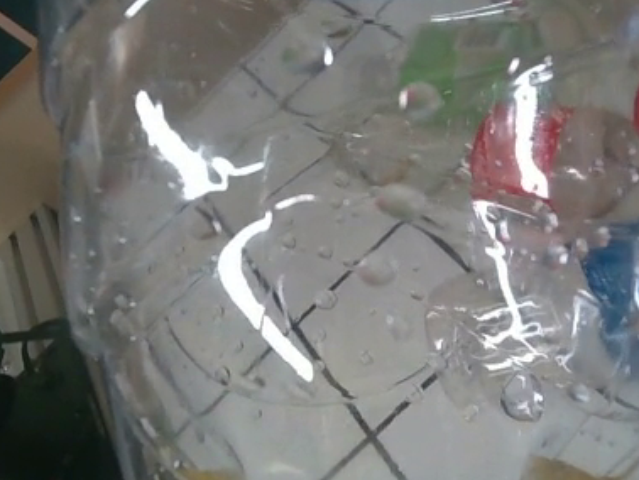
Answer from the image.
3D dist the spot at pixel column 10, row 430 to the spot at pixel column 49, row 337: 12.0 centimetres
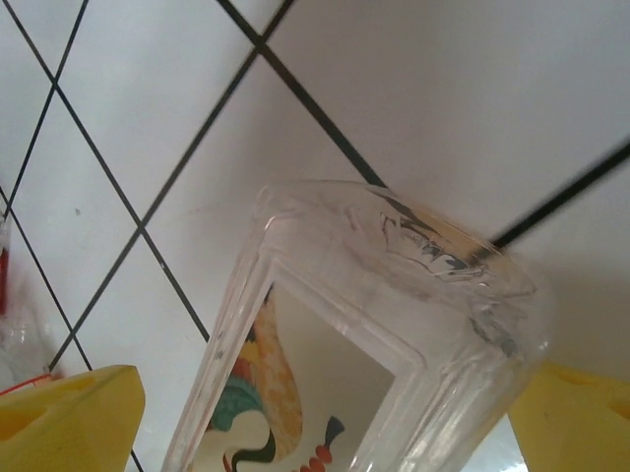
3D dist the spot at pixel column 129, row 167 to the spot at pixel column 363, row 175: 11.9 centimetres
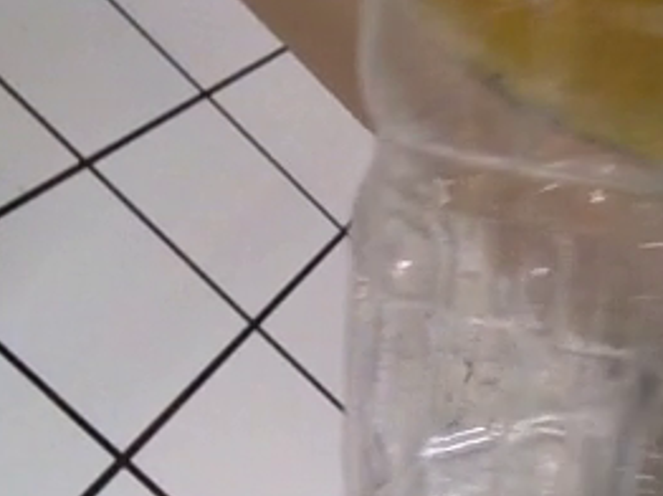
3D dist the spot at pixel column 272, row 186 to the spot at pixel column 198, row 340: 11.8 centimetres
